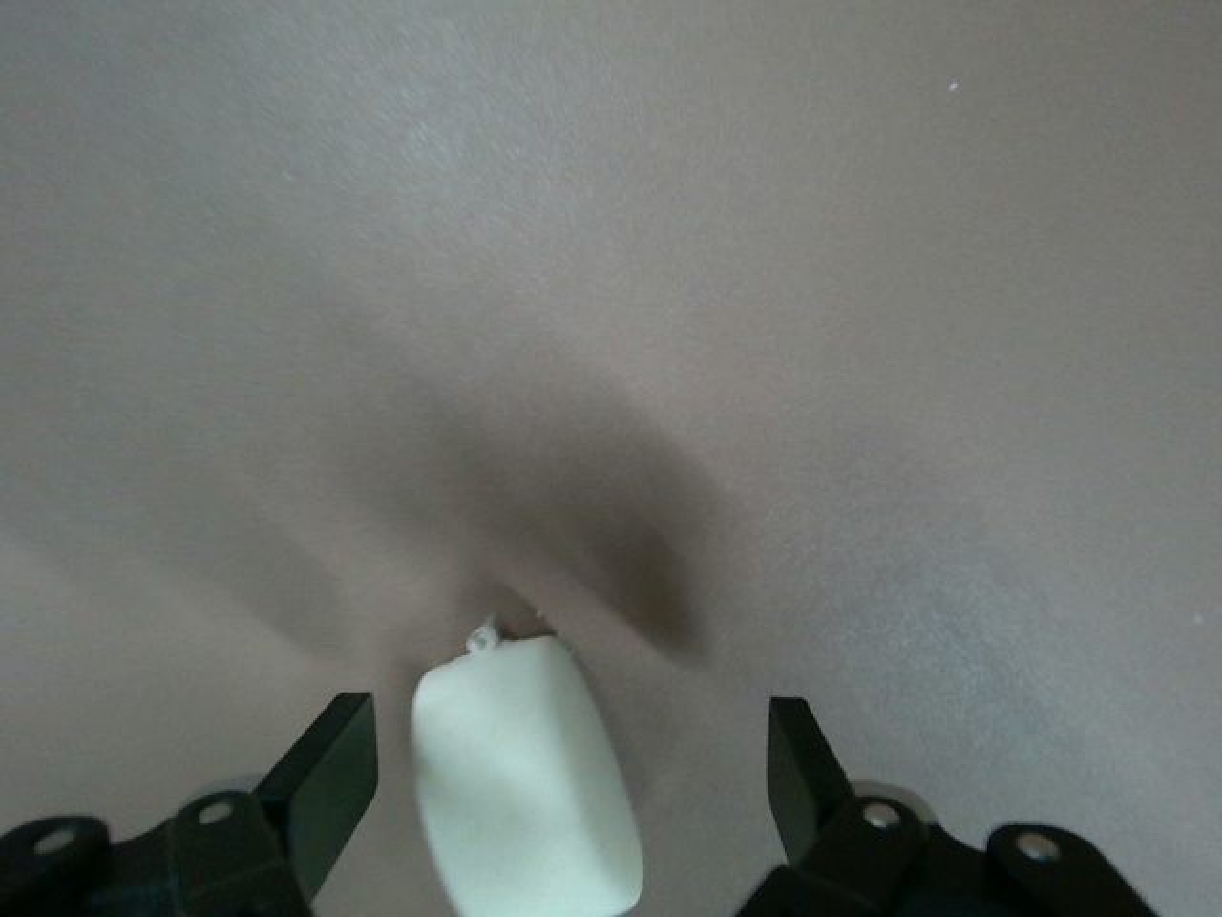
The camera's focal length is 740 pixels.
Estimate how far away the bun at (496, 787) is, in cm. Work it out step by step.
Real size ≈ 4.2 cm
Edges: (421, 812), (613, 750)
Size in pixels = sqrt((613 - 421)^2 + (812 - 750)^2) = 202 px
Distance from the camera = focal length * real size / size in pixels = 740 * 4.2 / 202 = 15.4 cm
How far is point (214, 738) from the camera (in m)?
0.174
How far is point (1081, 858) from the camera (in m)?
0.098
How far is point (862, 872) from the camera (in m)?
0.097
